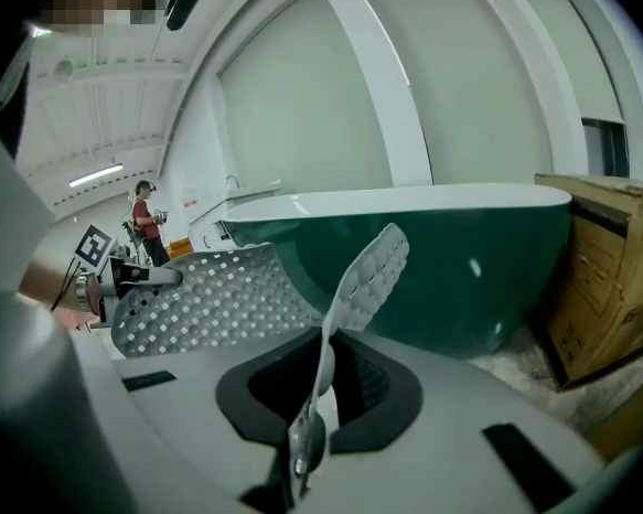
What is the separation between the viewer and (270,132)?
124.1 cm

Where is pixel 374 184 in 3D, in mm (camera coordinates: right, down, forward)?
(351, -480, 1015)

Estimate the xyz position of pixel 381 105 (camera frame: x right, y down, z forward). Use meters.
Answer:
(0.310, -0.800, 0.651)

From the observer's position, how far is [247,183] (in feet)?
5.479

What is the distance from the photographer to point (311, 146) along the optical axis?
1.116 meters

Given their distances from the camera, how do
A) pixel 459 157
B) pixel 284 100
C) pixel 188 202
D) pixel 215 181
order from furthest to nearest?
pixel 188 202 > pixel 215 181 > pixel 284 100 > pixel 459 157

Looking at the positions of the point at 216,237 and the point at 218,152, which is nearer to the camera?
the point at 216,237

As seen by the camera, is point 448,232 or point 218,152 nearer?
point 448,232

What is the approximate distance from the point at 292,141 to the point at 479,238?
4.651ft

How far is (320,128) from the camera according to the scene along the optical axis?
1.018 metres

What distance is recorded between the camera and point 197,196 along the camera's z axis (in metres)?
2.071

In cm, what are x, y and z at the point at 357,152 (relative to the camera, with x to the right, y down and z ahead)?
(23.9, -69.2, 97.2)

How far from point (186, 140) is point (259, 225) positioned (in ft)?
9.621

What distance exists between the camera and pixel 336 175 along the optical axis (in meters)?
1.124

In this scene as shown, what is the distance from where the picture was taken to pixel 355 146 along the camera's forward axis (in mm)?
958

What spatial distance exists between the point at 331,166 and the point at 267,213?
59.5 cm

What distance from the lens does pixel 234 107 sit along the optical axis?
131.7cm

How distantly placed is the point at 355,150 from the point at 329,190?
1.152ft

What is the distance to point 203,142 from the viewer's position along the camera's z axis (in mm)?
1606

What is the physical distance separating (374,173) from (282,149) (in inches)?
32.59

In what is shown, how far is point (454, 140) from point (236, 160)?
2.024 m

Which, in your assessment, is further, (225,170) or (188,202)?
(188,202)

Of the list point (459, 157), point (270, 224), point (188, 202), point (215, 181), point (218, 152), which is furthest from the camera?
point (188, 202)
